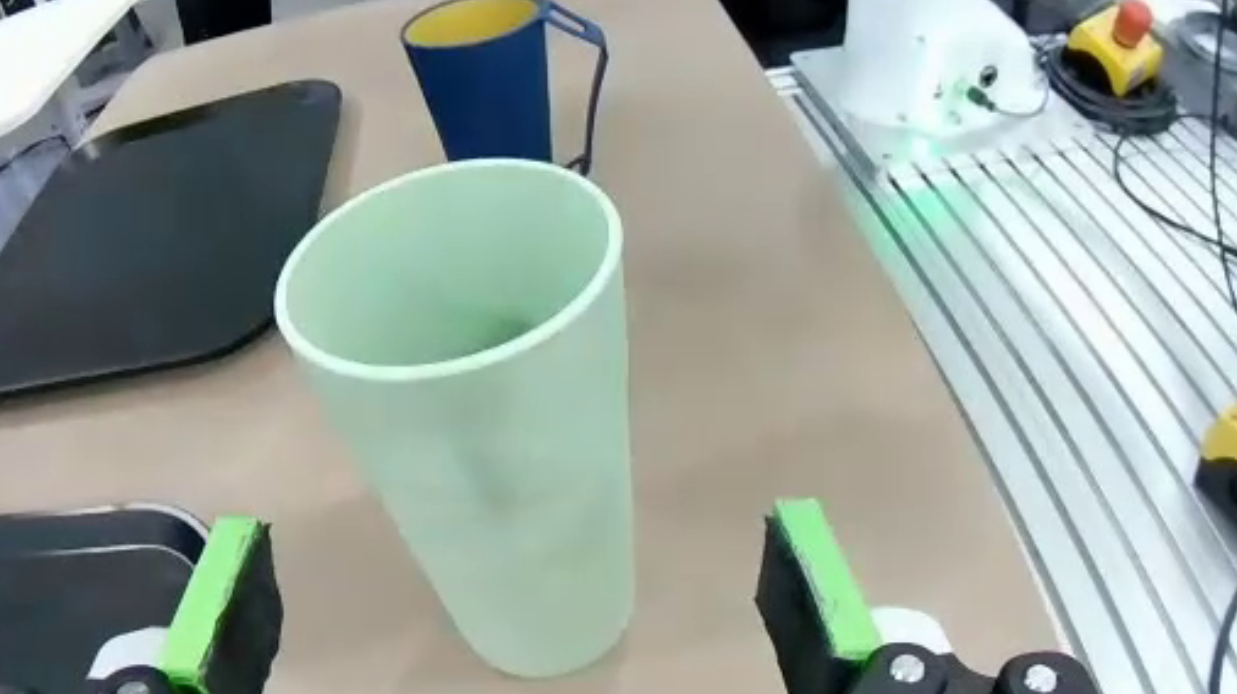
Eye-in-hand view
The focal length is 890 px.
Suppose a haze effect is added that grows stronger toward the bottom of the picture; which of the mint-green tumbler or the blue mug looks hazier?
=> The mint-green tumbler.
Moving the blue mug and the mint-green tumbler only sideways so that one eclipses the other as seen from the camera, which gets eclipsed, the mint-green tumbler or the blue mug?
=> The blue mug.
